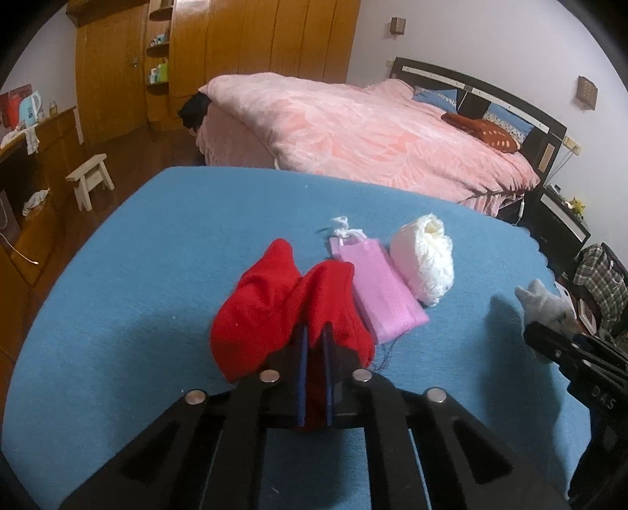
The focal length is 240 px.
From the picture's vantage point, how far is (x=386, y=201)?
0.888 feet

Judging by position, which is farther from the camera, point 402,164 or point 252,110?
point 252,110

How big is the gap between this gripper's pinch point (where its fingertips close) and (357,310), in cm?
3.3

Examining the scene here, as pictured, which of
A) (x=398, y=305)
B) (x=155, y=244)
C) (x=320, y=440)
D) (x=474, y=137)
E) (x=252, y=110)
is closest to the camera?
(x=320, y=440)

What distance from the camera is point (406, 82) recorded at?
6.079ft

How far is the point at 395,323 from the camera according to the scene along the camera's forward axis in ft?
0.451

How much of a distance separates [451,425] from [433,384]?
0.295 feet

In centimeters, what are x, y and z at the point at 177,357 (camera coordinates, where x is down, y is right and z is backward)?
(5.3, -8.0, -11.7)

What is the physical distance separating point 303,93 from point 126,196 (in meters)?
1.292

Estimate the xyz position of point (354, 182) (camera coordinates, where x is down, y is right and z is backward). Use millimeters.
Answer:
(-109, 51, -292)

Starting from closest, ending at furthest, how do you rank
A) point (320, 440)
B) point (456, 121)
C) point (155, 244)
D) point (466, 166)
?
point (320, 440) → point (155, 244) → point (466, 166) → point (456, 121)

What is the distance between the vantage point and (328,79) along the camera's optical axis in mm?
2527

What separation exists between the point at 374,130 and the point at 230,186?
35.7cm

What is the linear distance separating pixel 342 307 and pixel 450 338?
9.4cm

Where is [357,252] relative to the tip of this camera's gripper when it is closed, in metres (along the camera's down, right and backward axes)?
(-0.045, 0.030, -0.037)

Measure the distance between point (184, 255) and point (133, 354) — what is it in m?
0.088

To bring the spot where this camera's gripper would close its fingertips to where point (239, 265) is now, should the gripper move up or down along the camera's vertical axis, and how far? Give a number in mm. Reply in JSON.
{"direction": "up", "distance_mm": 36}

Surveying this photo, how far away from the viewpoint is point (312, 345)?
4.24 inches

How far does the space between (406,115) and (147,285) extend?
1099mm

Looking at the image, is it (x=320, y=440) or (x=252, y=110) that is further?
(x=252, y=110)

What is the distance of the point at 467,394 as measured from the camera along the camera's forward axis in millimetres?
121

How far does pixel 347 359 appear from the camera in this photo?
0.089 m

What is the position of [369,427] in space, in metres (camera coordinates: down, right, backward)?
(0.047, 0.016, -0.058)

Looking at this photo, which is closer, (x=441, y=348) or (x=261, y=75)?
(x=441, y=348)

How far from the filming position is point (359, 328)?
0.127 metres

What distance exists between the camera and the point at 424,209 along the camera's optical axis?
27.3cm

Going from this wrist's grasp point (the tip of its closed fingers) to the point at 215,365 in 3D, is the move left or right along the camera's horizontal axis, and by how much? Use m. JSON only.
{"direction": "left", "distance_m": 0.056}
